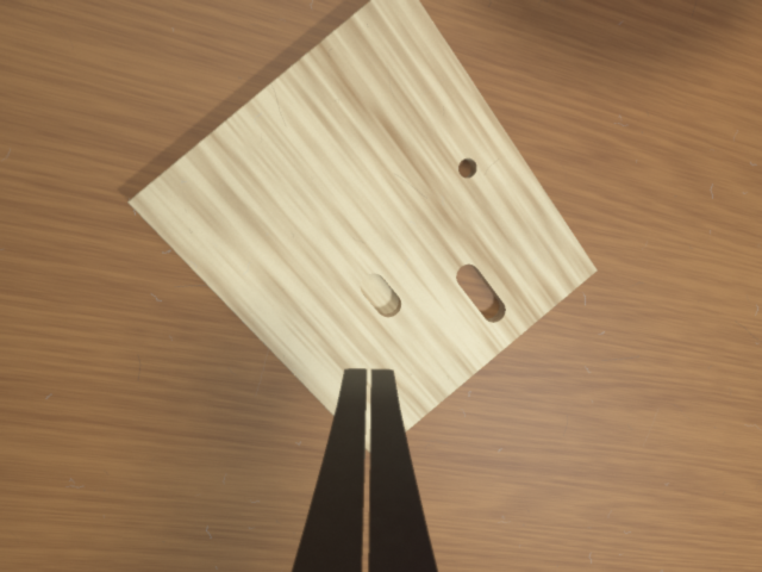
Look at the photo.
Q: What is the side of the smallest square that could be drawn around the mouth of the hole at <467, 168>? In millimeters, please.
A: 10 mm.
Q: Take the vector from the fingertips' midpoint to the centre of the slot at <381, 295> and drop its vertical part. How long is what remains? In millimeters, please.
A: 29 mm.
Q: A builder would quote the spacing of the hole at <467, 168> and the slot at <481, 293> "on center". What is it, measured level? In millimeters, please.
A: 64 mm.
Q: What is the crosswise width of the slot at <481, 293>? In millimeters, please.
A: 13 mm.
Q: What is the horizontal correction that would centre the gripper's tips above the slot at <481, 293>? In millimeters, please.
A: 80 mm.
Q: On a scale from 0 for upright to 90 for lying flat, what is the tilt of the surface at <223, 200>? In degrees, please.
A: 90°.
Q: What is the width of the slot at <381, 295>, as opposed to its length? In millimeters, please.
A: 13 mm.
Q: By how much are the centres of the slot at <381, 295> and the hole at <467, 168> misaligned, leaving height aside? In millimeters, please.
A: 75 mm.
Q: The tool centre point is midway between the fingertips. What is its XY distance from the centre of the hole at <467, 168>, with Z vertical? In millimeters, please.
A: 85 mm.
